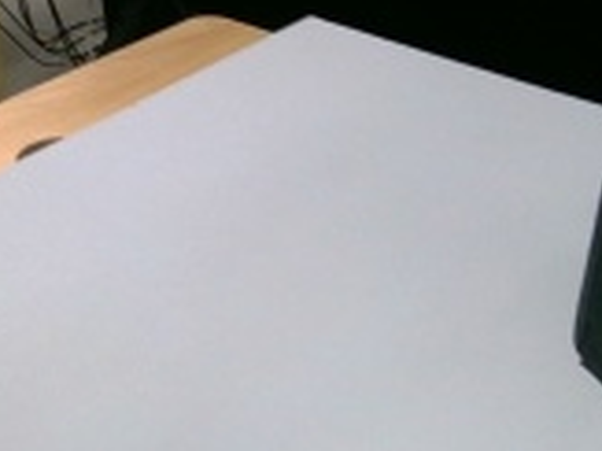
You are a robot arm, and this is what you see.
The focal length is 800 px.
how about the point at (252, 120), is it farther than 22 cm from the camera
Yep
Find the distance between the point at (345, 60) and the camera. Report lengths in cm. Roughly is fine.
About 58 cm
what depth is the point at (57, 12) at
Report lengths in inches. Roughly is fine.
About 76 in
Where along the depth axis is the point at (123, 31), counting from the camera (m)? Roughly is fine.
About 1.56 m
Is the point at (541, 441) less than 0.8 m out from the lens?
Yep
